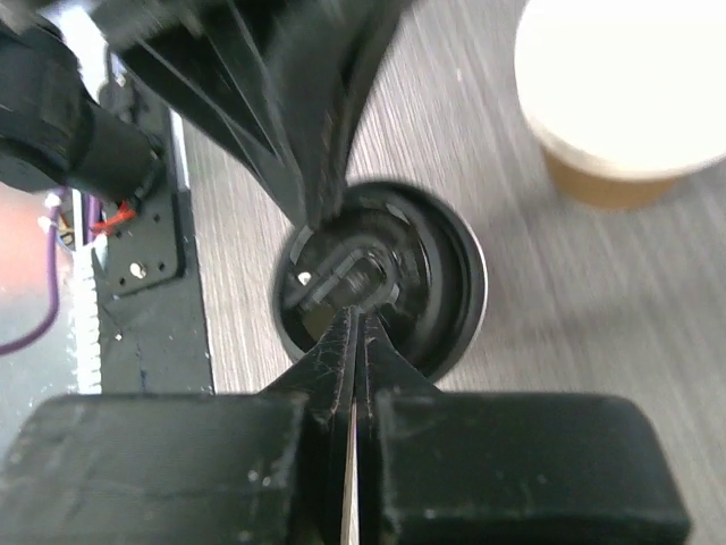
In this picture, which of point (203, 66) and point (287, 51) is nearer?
point (287, 51)

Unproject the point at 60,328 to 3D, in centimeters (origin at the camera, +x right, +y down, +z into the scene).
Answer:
(-25.6, 4.8, 37.0)

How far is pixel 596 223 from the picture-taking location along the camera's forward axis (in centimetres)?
23.6

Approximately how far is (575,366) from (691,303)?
0.06m

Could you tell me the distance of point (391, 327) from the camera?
0.15 m

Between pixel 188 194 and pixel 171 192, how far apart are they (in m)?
0.01

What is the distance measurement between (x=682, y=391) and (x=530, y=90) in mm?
162

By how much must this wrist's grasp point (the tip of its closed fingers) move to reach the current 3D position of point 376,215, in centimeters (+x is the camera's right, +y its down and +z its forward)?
(0.7, -3.8, 0.8)

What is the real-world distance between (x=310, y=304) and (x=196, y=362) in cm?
18.9

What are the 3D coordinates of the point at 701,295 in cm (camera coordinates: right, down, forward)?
(16.4, 1.2, 21.3)

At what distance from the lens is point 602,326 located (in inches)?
8.93

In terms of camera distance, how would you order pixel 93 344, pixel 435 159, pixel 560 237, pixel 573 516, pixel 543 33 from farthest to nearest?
pixel 93 344 > pixel 435 159 > pixel 560 237 > pixel 543 33 > pixel 573 516

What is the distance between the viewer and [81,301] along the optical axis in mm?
366

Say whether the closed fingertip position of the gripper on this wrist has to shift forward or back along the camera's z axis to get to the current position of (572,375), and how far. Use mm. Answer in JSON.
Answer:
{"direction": "forward", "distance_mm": 79}

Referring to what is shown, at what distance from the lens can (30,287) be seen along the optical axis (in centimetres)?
39.7

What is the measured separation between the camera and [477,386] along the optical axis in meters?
0.24

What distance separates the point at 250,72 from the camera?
106 millimetres

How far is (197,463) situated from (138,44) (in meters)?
0.12

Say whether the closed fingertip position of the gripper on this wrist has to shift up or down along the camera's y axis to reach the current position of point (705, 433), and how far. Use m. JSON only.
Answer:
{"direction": "down", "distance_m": 0.057}

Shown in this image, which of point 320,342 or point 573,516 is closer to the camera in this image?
point 573,516

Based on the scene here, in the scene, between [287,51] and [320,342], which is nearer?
[287,51]

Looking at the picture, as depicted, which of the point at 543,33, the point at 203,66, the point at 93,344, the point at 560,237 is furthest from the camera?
the point at 93,344

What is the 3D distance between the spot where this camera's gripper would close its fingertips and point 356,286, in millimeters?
14

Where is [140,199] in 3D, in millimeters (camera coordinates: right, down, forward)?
(-179, -58, 351)

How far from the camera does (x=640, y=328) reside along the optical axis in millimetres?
221

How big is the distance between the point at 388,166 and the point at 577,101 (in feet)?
0.49

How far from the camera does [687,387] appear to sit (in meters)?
0.21
